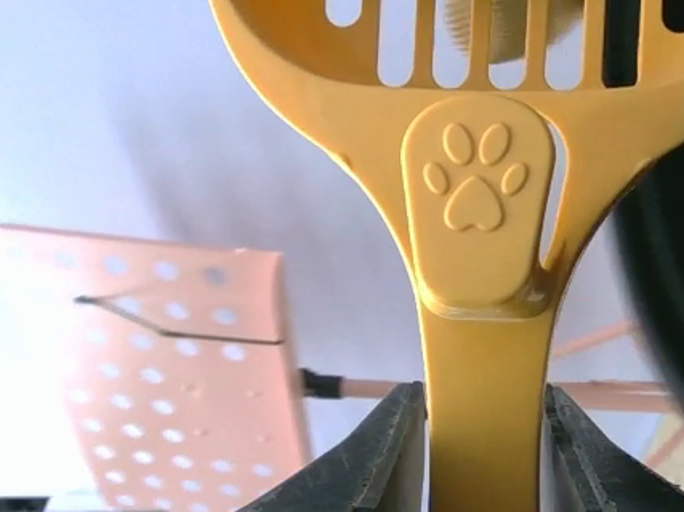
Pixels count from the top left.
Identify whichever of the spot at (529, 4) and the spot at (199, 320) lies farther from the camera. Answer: the spot at (199, 320)
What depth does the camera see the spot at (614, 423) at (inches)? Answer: 35.7 inches
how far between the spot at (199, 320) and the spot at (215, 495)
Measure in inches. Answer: 10.2 inches
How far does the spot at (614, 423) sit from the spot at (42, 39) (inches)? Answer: 30.7 inches
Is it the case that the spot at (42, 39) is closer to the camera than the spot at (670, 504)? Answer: no
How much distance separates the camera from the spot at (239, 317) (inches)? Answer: 23.9 inches
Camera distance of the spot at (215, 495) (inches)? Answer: 30.9 inches
